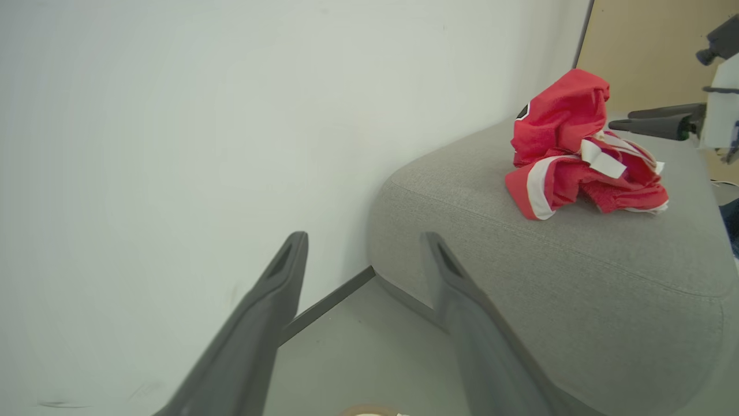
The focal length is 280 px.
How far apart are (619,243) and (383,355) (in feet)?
1.511

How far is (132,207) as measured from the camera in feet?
1.085

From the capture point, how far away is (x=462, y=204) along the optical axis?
0.467 metres

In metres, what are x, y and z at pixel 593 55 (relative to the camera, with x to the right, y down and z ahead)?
(1.174, -0.772, 1.428)

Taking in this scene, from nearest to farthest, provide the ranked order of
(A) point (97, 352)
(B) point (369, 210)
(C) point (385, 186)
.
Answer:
(A) point (97, 352)
(C) point (385, 186)
(B) point (369, 210)

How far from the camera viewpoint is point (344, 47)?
459 mm

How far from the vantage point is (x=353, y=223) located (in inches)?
25.31

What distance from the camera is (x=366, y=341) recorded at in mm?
616

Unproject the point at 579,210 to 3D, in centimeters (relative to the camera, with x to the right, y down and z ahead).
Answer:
(30.0, 1.2, 39.7)

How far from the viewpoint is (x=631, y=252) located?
0.340 meters

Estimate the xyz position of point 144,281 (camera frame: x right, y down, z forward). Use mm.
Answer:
(-302, 107, 370)

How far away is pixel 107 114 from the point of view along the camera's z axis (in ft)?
0.931

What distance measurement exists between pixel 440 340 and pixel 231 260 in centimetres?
46.2

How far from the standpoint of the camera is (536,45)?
3.369ft

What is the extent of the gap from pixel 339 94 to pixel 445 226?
0.290m

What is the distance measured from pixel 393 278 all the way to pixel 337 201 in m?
0.204

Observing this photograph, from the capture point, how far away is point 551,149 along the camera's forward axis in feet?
1.310

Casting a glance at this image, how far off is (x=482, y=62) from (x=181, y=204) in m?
0.802

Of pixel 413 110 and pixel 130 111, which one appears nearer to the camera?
pixel 130 111

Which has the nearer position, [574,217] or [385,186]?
[574,217]

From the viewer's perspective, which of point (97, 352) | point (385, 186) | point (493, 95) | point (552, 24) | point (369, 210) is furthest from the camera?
point (552, 24)

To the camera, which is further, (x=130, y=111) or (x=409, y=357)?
(x=409, y=357)

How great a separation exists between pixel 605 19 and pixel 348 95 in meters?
1.664
